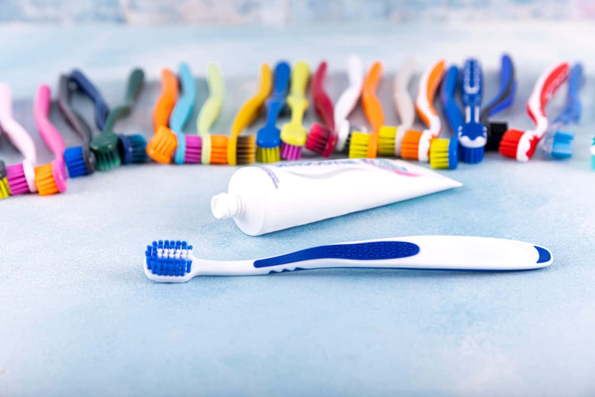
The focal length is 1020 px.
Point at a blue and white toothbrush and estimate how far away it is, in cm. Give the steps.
Pixel: (355, 256)
Edge pixels: (144, 265), (548, 250)
Size in the image = sqrt((548 - 144)^2 + (265 - 250)^2) = 404 px
Real size ≈ 20.3 cm
Depth = focal length * real size / size in the image = 1020 * 20.3 / 404 = 51.3 cm
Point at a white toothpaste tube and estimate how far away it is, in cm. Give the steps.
Pixel: (319, 190)
Edge pixels: (210, 205), (460, 183)
Size in the image = sqrt((460 - 210)^2 + (205 - 183)^2) = 251 px
Real size ≈ 13.8 cm
Depth = focal length * real size / size in the image = 1020 * 13.8 / 251 = 56.1 cm
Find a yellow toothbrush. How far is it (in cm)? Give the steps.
Pixel: (245, 118)
Edge pixels: (233, 165), (267, 65)
Size in the image = sqrt((267 - 233)^2 + (165 - 65)^2) = 106 px
Real size ≈ 7.1 cm
Depth = focal length * real size / size in the image = 1020 * 7.1 / 106 = 68.3 cm
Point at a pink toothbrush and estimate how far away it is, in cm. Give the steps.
Pixel: (53, 141)
Edge pixels: (43, 84), (53, 192)
Size in the image = sqrt((53 - 43)^2 + (192 - 84)^2) = 108 px
Real size ≈ 6.9 cm
Depth = focal length * real size / size in the image = 1020 * 6.9 / 108 = 65.2 cm
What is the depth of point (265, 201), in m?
0.537
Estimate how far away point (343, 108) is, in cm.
70.3
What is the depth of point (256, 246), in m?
0.541
